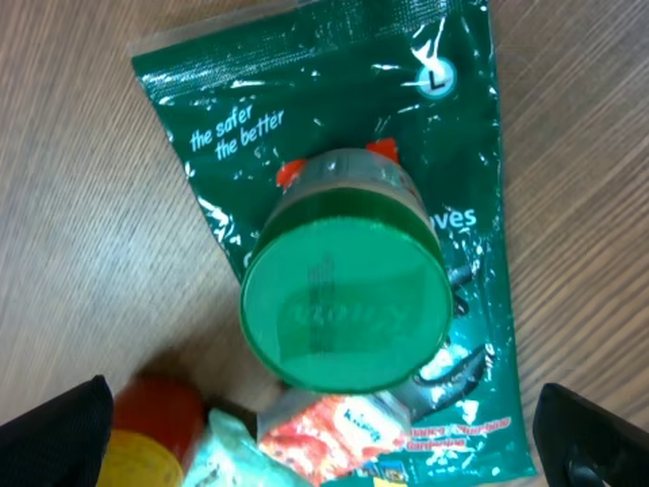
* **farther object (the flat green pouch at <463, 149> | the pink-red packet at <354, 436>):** the pink-red packet
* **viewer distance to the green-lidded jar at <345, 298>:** 131 mm
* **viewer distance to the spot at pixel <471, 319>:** 225 mm
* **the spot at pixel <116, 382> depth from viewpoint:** 284 mm
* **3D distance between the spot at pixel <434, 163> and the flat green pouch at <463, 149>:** 13 mm
